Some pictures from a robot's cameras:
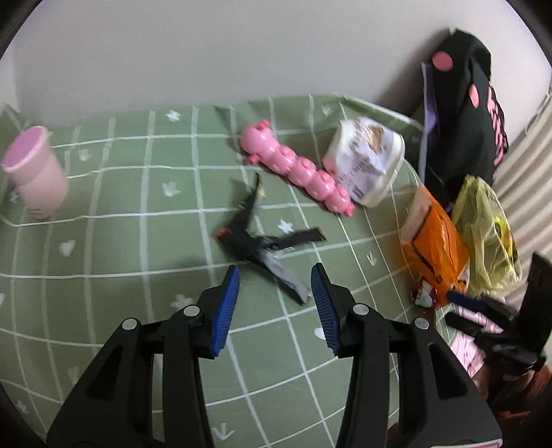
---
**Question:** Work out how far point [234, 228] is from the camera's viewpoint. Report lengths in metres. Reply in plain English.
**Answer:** It's roughly 0.167 m from the lens.

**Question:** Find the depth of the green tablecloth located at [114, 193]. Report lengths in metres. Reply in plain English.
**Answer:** It's roughly 0.142 m from the lens.

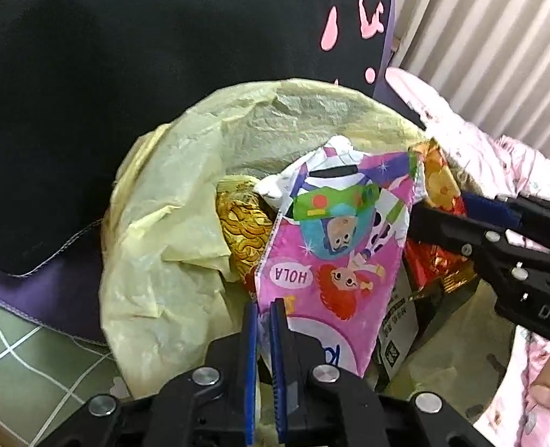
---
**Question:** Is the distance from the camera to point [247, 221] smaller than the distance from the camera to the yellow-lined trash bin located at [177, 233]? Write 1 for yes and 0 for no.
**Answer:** 0

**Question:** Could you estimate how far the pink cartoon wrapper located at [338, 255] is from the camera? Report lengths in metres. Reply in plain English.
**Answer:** I'd say 0.132 m.

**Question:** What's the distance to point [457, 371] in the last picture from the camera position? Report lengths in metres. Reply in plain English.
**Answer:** 0.128 m.

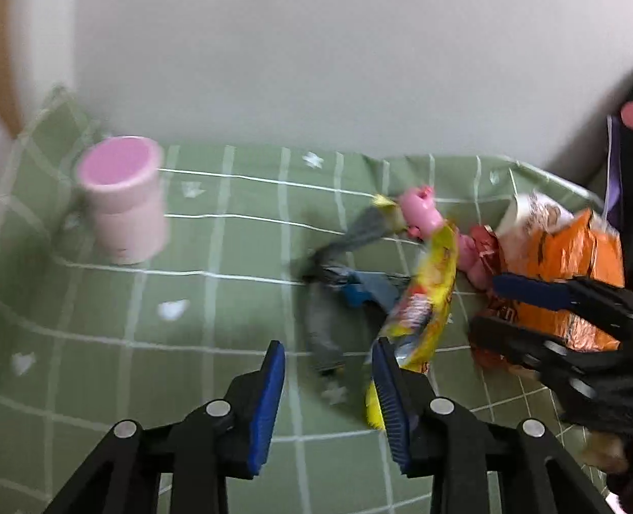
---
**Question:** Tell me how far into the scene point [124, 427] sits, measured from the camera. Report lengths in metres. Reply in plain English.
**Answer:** Roughly 0.063 m.

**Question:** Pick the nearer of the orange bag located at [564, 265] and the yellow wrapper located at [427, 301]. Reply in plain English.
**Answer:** The yellow wrapper is the nearer one.

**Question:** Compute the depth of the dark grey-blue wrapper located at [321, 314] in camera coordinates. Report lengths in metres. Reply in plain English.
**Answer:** That's 0.198 m.

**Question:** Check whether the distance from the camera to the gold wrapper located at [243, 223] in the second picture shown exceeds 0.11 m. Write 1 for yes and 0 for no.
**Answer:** 1

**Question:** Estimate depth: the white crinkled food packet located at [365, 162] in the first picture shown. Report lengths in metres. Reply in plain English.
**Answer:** 0.210 m from the camera.

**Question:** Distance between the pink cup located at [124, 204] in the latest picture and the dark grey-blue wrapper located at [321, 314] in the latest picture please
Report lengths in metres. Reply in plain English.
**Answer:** About 0.136 m apart.

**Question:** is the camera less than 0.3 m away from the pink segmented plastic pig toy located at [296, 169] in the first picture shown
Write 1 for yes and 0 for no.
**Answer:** 1

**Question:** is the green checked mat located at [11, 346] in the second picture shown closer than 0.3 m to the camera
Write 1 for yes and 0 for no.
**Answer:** 1

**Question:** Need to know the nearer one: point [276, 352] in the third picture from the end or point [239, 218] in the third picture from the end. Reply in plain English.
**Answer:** Pretty sure it's point [276, 352] in the third picture from the end.

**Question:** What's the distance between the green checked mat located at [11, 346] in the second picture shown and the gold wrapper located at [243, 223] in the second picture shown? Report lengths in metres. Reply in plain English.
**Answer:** About 0.159 m.

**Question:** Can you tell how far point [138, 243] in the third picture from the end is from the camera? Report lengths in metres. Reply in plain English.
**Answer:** Somewhere near 0.134 m.

